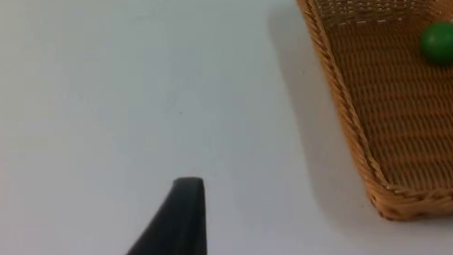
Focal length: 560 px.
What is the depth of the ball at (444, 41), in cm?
57.3
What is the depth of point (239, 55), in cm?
62.9
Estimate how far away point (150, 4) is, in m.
0.699
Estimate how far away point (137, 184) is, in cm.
50.0
